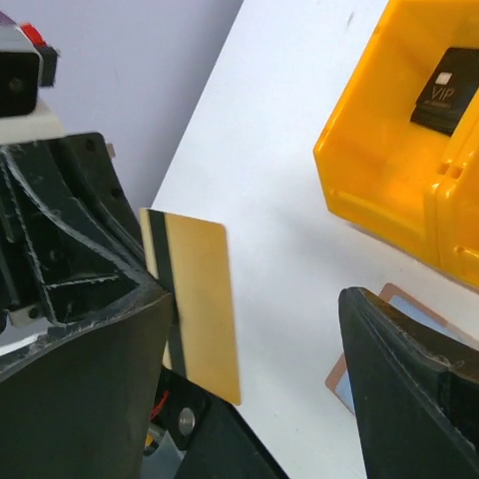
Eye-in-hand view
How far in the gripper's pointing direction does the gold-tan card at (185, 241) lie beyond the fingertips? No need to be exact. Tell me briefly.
3 centimetres ahead.
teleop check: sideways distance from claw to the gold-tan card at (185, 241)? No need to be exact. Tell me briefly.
I'd say 3 centimetres left.
